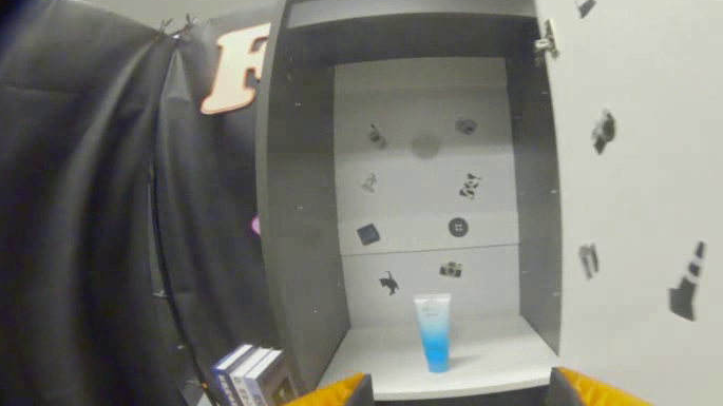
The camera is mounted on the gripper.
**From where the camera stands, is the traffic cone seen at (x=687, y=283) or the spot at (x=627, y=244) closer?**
That's the traffic cone seen at (x=687, y=283).

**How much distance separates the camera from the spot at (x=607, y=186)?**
Roughly 9.4 inches.

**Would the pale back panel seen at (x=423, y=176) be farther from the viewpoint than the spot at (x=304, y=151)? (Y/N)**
Y

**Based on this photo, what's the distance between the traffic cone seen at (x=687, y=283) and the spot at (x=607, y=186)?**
~5.0 inches

